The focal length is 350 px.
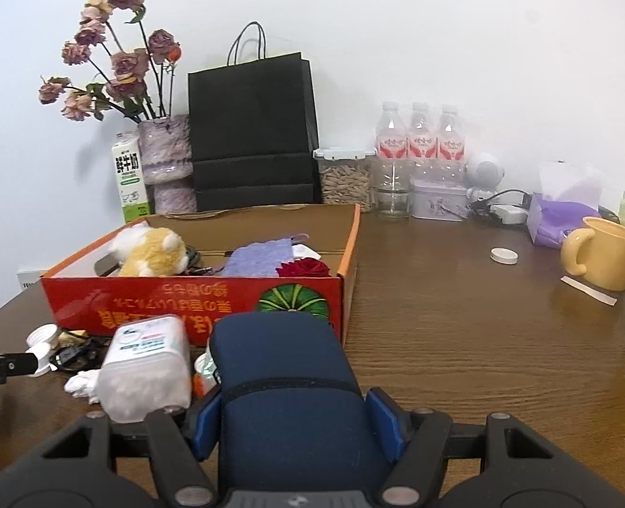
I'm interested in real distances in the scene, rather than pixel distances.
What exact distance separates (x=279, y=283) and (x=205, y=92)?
57.0cm

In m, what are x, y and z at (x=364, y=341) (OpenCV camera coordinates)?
(0.045, 0.074, 0.293)

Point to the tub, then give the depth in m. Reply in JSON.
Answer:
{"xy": [146, 370], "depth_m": 0.206}

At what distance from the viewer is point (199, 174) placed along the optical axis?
0.710 meters

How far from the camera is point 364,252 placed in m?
0.487

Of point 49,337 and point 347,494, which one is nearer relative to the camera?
point 347,494

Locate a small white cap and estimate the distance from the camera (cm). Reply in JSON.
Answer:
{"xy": [503, 254], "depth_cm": 44.8}

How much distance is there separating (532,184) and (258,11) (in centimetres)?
72.9

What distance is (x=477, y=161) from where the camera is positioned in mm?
654

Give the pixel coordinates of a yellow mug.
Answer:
(605, 253)

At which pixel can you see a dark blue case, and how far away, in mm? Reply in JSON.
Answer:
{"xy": [284, 370], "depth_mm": 122}

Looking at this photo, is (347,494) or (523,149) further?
(523,149)

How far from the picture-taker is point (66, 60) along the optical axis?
54.9cm

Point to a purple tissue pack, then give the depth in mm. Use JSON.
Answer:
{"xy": [554, 218], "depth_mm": 486}

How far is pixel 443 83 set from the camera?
2.169 feet

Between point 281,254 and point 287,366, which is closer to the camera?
point 287,366

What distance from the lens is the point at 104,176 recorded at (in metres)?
0.868

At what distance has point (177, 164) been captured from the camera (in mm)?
712

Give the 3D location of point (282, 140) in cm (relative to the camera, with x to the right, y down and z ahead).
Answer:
(-5.6, -22.0, 65.7)

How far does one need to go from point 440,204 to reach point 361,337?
1.375 ft

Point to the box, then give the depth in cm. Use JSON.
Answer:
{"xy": [184, 299], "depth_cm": 27.4}

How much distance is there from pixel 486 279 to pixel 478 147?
431mm

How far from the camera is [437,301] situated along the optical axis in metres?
0.350
